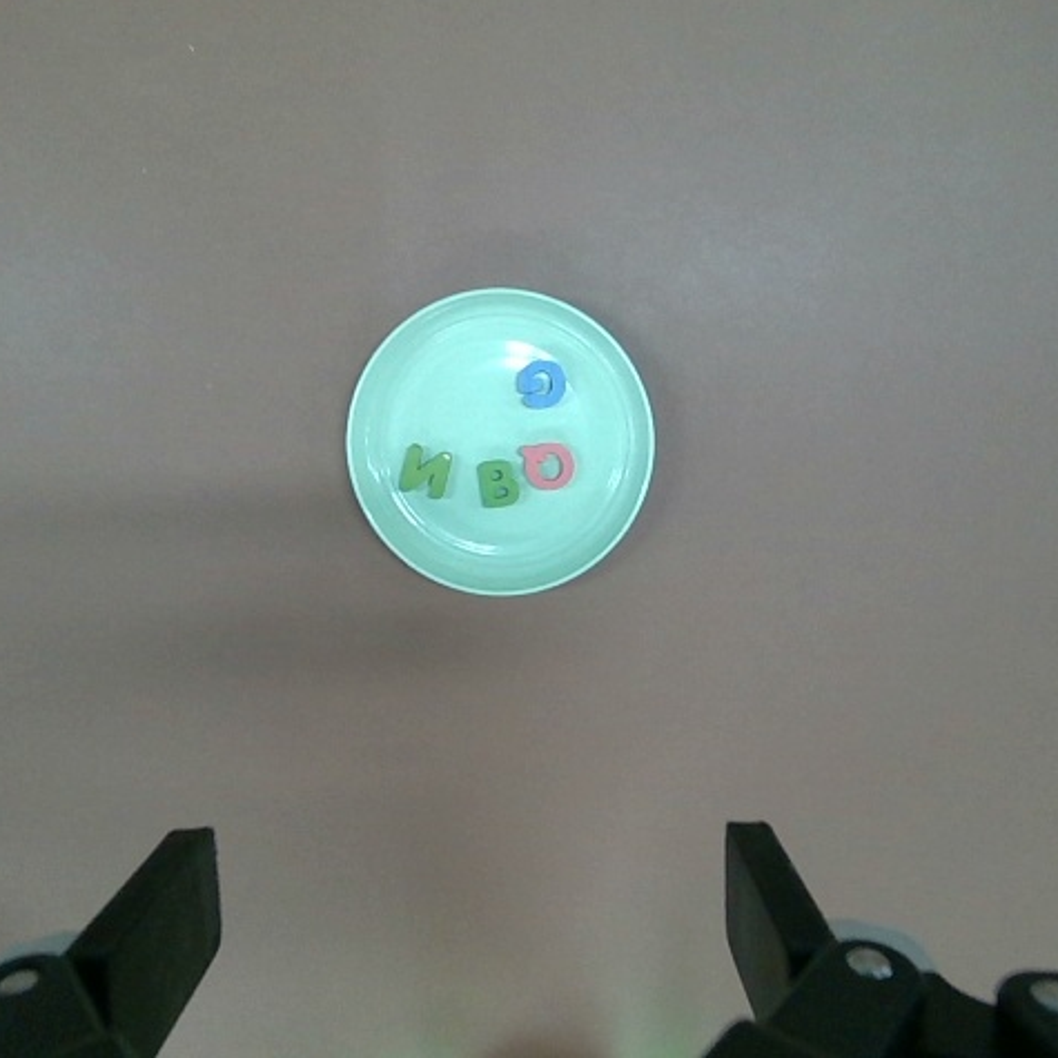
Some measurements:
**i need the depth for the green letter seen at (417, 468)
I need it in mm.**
577

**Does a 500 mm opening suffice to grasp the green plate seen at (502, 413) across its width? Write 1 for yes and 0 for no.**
1

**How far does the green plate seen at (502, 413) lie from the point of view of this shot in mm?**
572

